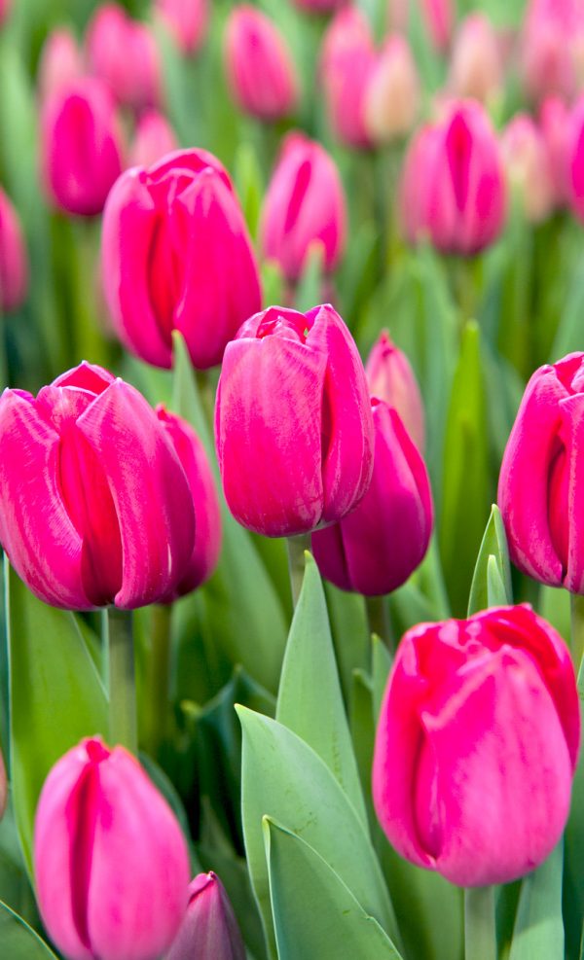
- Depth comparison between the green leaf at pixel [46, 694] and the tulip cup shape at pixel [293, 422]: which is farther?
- The green leaf.
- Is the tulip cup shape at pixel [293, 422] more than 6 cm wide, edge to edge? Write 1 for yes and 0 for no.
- 0
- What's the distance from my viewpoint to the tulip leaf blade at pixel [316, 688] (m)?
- 0.542 m.
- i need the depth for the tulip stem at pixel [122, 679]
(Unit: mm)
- 545 mm.
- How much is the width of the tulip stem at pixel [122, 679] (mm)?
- 7 mm.
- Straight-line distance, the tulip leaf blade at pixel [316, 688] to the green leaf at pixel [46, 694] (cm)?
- 8.9 cm.
